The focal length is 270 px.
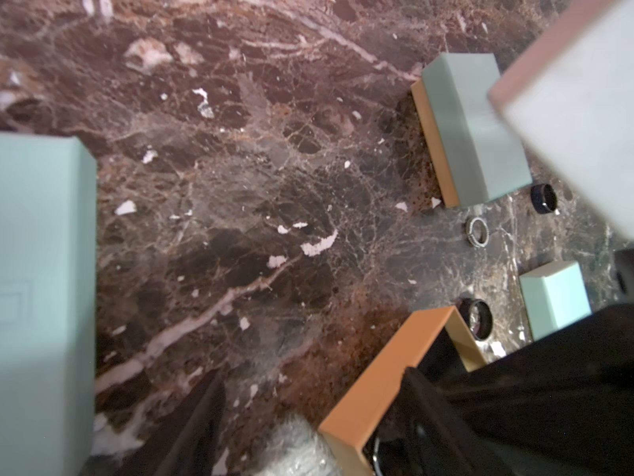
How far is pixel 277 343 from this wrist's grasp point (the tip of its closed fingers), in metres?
0.024

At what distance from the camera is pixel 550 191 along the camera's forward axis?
22.4cm

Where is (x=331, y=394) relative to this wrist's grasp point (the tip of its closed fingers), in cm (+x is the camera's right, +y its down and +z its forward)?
(0.9, 1.9, 2.7)

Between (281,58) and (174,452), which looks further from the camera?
(281,58)

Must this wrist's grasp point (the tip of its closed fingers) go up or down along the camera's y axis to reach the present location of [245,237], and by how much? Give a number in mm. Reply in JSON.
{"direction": "up", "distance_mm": 48}

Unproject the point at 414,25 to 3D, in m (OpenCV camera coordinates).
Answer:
(0.066, -0.136, 0.181)

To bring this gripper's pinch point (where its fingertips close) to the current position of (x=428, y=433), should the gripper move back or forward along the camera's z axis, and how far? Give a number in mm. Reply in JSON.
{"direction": "back", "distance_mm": 24}

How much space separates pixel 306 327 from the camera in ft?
0.398

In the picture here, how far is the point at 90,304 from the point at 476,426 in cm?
11.6

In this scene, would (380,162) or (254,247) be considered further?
(380,162)

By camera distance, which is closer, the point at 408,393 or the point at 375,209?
the point at 408,393

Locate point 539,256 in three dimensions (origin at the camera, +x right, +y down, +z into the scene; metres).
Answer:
(0.175, 0.013, 0.216)

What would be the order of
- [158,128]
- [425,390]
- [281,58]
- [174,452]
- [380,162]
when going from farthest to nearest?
[380,162]
[281,58]
[158,128]
[425,390]
[174,452]

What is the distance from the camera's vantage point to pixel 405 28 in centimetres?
17.6

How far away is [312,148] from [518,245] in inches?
6.96

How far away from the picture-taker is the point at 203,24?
0.376 feet

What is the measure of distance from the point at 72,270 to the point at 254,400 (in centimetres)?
7.7

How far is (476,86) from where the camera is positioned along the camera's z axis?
15.3 centimetres

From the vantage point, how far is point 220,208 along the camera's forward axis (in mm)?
110

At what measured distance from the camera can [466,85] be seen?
148 mm

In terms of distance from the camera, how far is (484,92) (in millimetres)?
155

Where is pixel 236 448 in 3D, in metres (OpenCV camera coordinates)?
(-0.031, 0.075, 0.103)

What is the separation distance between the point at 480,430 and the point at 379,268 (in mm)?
75

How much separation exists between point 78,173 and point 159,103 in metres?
0.048

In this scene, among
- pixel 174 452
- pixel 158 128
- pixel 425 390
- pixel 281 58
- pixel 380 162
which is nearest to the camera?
pixel 174 452

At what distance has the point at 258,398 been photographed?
0.109 m
